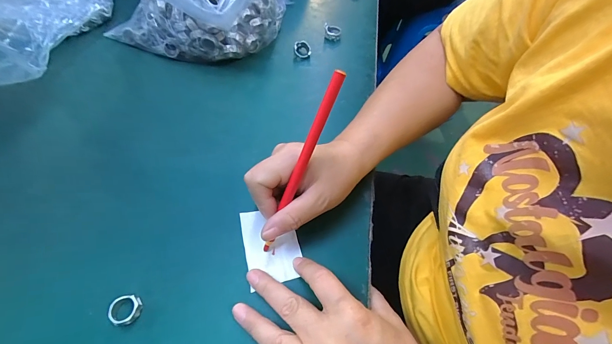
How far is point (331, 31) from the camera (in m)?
0.45
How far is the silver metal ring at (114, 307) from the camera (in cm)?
23.4
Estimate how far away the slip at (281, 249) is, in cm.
27.3
